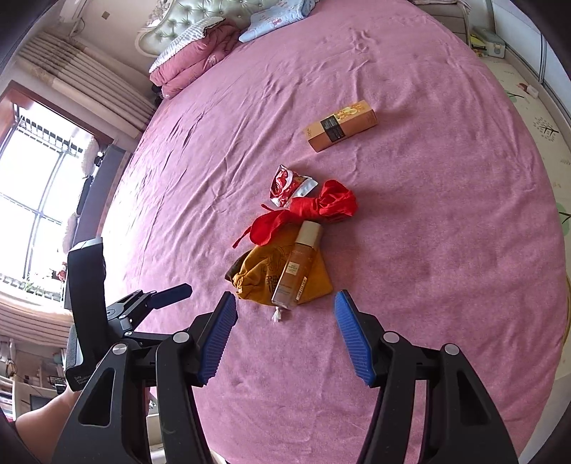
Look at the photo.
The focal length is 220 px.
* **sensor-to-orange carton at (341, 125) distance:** 31.6 centimetres
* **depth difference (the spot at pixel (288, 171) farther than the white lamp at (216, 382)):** not in this picture
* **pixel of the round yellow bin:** not in frame
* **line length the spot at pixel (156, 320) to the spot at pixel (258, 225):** 40.5 centimetres
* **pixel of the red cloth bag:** (314, 209)
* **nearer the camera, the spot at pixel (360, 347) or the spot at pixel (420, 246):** the spot at pixel (360, 347)
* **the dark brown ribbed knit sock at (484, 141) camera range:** not visible
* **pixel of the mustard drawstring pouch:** (264, 275)
